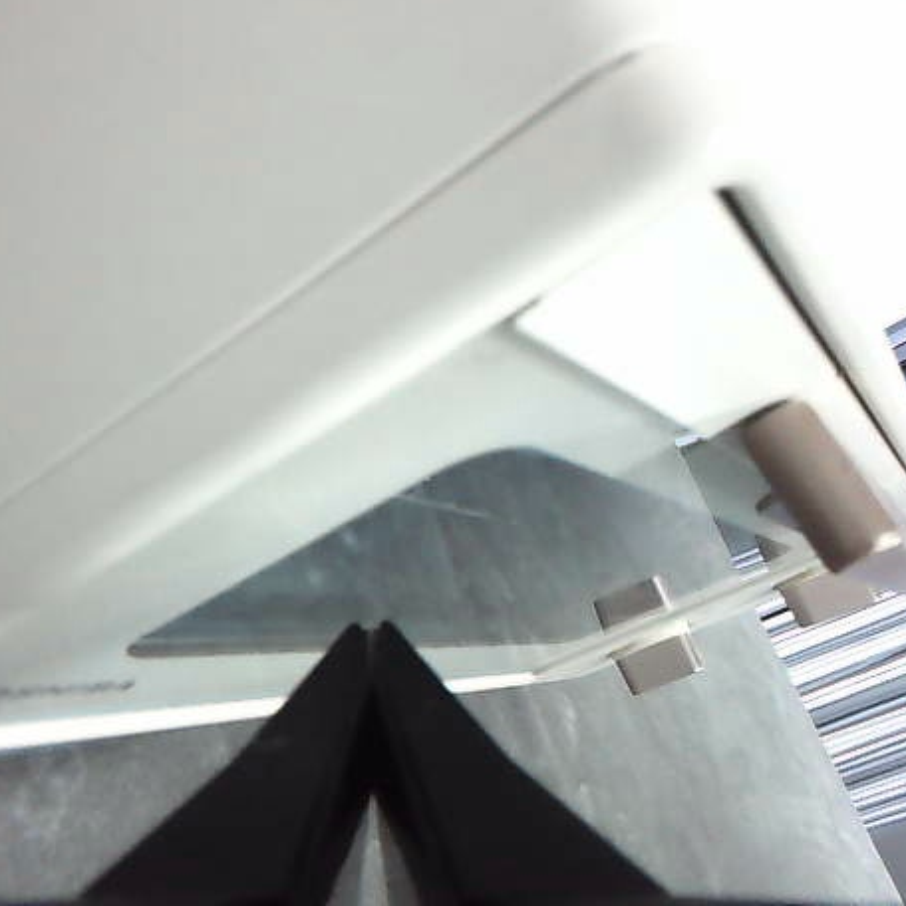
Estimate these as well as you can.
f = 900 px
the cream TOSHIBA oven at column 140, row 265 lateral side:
Left.
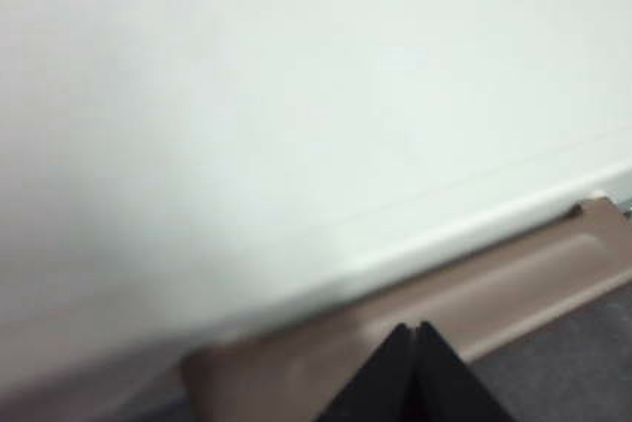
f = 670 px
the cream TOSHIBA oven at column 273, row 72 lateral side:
Left.
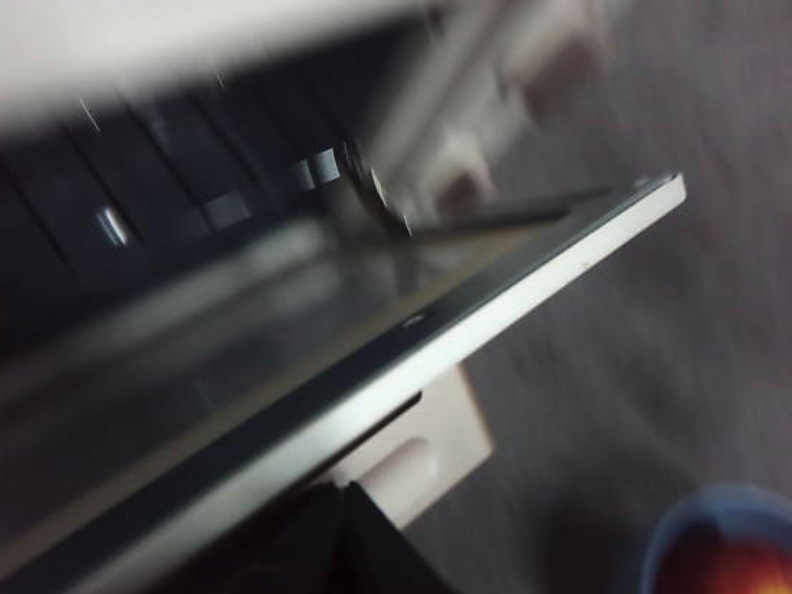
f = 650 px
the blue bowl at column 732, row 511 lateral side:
Right.
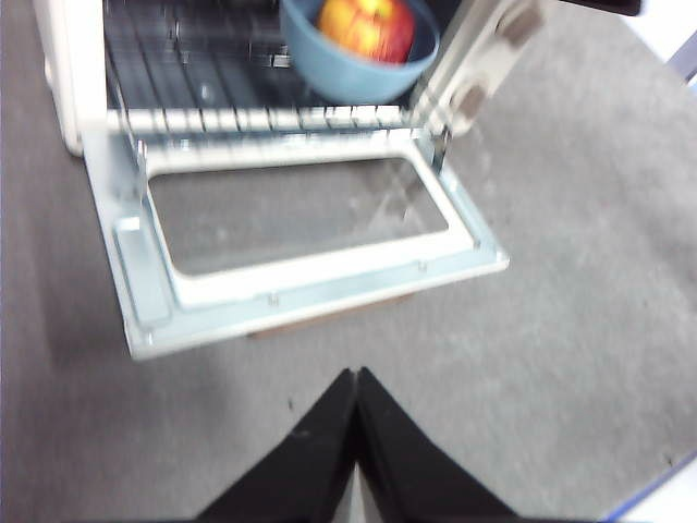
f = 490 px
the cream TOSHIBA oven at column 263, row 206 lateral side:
Left.
